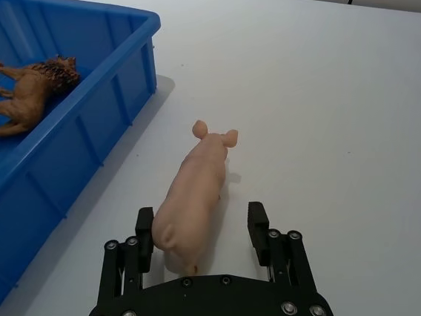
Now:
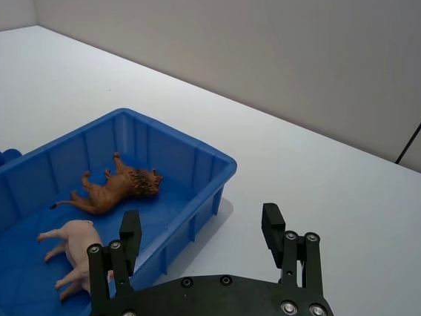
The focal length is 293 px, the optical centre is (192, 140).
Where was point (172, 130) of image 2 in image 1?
[71, 1]
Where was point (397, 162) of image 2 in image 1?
[349, 2]
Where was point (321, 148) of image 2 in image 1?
[264, 7]
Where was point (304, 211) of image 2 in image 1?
[256, 68]
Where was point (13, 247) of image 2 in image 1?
out of view
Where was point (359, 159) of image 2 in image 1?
[308, 8]
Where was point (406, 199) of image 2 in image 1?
[362, 34]
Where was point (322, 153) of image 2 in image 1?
[266, 11]
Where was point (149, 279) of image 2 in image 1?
[77, 172]
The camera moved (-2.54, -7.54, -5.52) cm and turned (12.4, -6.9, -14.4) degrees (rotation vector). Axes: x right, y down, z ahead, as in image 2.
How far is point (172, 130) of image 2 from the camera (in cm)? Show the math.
Match in image 1: (71, 1)
Lens distortion: small
With the camera's turn undone = (71, 1) rotated by (-12.4, 6.9, 14.4) degrees = (144, 57)
Disparity in y = 57 - 130 = -73 px
Pixels from centre = 57 - 140 = -83 px
Depth = (focal length * move down - pixels from centre * move ahead) / disparity = (293 * (-7.54) - (-83) * (-5.52)) / (-73) = (-2209.22 - 458.16) / (-73) = -2667.38 / (-73) = 36.5 cm
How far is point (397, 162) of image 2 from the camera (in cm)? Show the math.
Match in image 1: (349, 2)
Lens distortion: small
With the camera's turn undone = (349, 2) rotated by (-12.4, 6.9, 14.4) degrees = (409, 112)
Disparity in y = 112 - 162 = -50 px
Pixels from centre = 112 - 140 = -28 px
Depth = (focal length * move down - pixels from centre * move ahead) / disparity = (293 * (-7.54) - (-28) * (-5.52)) / (-50) = (-2209.22 - 154.56) / (-50) = -2363.78 / (-50) = 47.3 cm
